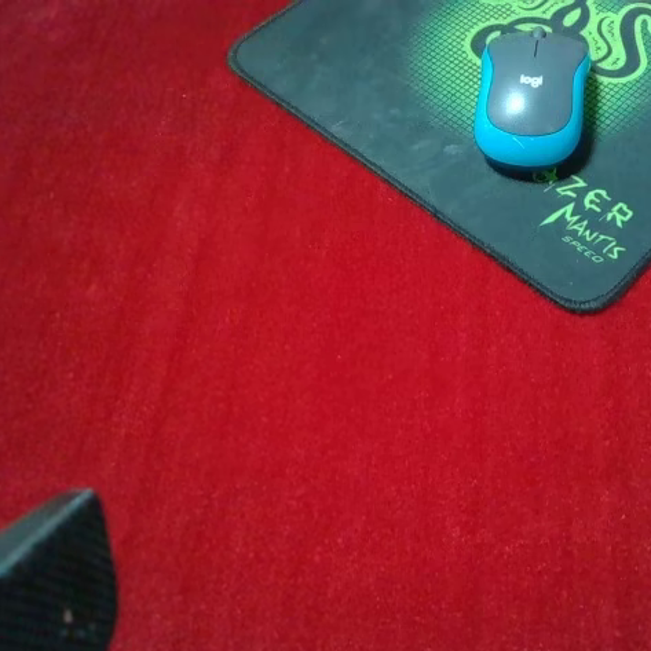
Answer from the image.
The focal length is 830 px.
(1) Is a small leftward camera yaw a good way to centre the green snake logo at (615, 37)?
Solution: No.
(2) After a vertical flip (top swapped with bottom), which half of the image would the green snake logo be in, right or left?
Solution: Right.
